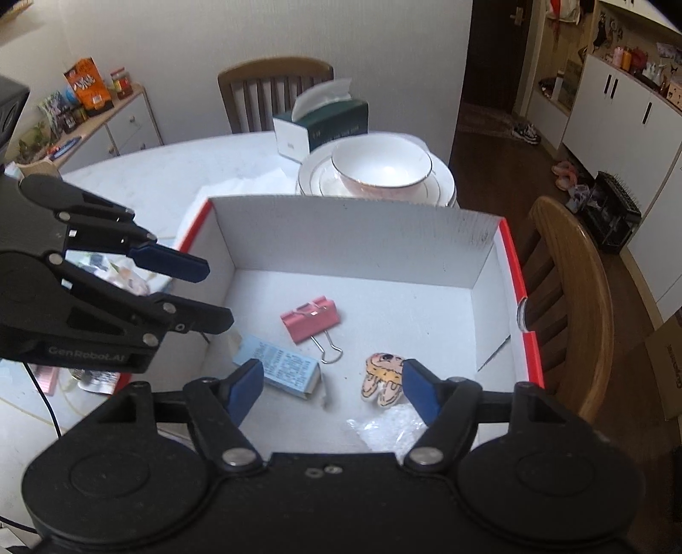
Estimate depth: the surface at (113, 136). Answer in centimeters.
Estimated at 83.7 cm.
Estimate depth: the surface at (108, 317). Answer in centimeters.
Estimated at 10.2 cm.
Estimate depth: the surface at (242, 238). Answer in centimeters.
Estimated at 31.9 cm.
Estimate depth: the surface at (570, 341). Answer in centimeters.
Estimated at 32.5 cm.
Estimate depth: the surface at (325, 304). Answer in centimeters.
Estimated at 30.4 cm.
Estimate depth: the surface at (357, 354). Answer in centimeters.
Estimated at 29.7 cm.
